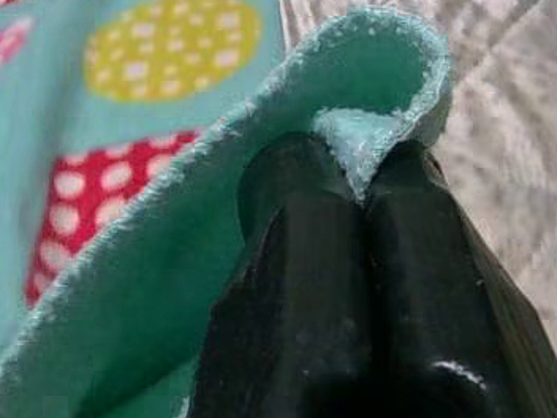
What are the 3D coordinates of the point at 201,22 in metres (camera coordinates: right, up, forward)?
(-0.059, 0.144, 0.479)

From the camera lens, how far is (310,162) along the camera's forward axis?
0.251ft

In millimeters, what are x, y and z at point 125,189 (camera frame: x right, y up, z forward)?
(-89, 12, 374)

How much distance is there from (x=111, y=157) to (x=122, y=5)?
7.04 inches

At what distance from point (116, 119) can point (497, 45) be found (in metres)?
0.266

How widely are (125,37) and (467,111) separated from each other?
0.262m

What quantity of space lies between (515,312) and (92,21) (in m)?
0.491

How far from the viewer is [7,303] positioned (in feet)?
1.058

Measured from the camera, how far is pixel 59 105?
427mm

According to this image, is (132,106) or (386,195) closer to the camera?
(386,195)

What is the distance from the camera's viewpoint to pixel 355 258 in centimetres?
6.5

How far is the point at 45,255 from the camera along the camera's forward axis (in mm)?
342

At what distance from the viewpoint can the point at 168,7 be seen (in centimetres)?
50.0

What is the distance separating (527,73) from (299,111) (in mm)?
367

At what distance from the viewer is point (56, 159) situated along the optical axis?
39.5 cm

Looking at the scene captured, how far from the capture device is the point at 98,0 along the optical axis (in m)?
0.513

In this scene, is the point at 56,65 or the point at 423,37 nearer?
the point at 423,37

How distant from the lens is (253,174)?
77mm

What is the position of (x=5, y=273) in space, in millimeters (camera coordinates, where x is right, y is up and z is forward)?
(-140, -32, 335)

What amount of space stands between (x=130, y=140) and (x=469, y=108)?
0.215 metres

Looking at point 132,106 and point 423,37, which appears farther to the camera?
point 132,106
